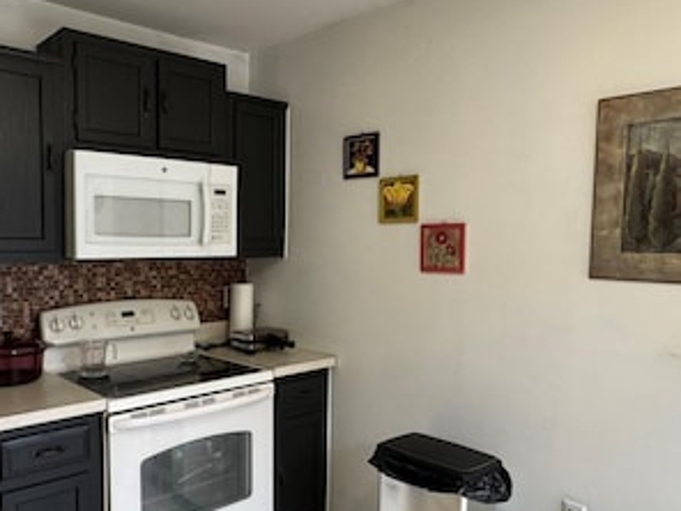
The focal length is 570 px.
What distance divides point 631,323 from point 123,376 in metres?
1.88

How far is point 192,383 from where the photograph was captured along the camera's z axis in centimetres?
217

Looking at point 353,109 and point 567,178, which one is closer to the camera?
point 567,178

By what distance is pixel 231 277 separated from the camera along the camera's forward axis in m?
3.13

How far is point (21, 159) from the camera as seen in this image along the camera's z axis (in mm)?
1972

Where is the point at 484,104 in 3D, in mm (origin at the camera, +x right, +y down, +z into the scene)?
(505, -562, 2299)

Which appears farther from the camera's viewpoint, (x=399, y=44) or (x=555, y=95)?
(x=399, y=44)

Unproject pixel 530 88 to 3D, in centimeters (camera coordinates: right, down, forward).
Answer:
(64, -58, 219)

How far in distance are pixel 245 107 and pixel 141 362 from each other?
4.37 feet

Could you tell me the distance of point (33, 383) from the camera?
206 centimetres

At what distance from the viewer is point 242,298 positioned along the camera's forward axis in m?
2.95

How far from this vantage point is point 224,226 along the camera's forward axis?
103 inches

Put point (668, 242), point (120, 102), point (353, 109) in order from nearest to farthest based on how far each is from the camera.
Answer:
point (668, 242), point (120, 102), point (353, 109)

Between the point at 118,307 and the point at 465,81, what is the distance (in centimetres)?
176

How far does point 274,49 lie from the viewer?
304cm

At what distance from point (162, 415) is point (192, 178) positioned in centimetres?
106

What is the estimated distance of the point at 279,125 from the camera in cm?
295

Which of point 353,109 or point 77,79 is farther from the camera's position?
point 353,109

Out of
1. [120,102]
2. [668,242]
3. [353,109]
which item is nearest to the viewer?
[668,242]

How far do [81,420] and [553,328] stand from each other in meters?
1.68

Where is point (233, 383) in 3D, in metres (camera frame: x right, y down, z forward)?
(-0.46, 0.53, 2.26)

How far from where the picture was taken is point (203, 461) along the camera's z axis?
2.24m

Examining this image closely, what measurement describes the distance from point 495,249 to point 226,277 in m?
1.49
